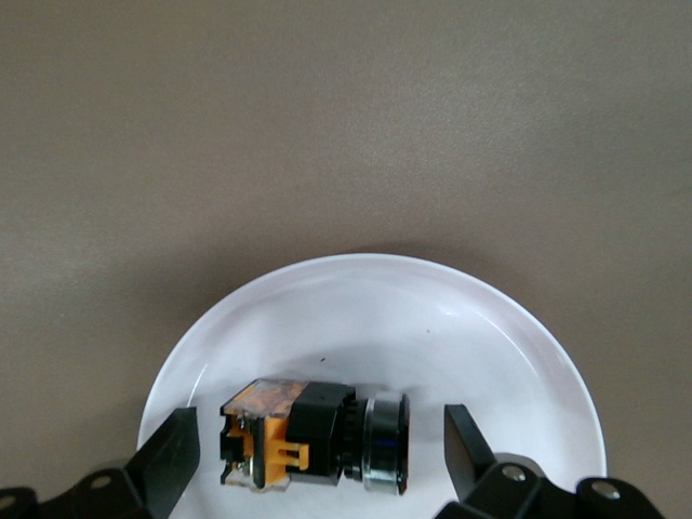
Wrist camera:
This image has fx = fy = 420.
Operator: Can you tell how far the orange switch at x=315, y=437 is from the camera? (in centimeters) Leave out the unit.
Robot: 14.5
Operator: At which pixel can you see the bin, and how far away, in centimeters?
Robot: bin not found
